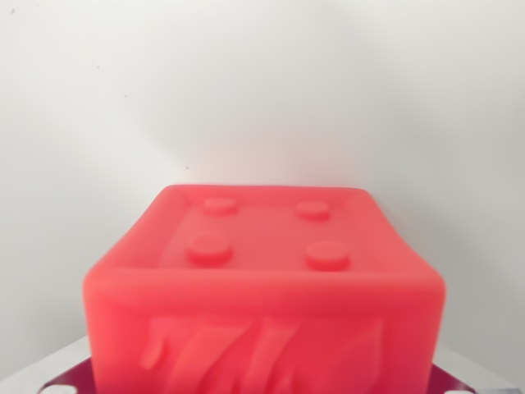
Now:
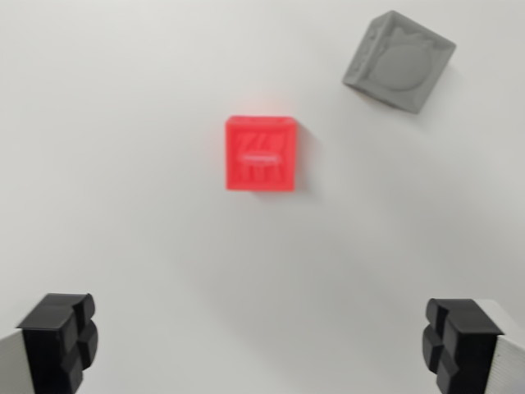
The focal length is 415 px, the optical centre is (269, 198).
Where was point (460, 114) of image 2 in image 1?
out of view
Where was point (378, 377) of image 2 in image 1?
out of view
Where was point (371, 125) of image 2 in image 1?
out of view
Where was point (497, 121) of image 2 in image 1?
out of view
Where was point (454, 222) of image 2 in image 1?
out of view
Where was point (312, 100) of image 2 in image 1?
[436, 135]
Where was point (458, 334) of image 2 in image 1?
on the gripper
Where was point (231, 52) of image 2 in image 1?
out of view
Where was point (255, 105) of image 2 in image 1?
[248, 152]
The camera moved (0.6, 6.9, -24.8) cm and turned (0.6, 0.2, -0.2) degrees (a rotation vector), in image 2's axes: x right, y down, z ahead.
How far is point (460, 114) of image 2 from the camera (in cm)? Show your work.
Match in image 1: out of view, so can't triangulate
Depth by eye ≈ 36.1 cm
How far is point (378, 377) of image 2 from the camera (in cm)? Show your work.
Match in image 1: out of view, so can't triangulate
Depth by eye ≈ 43.1 cm
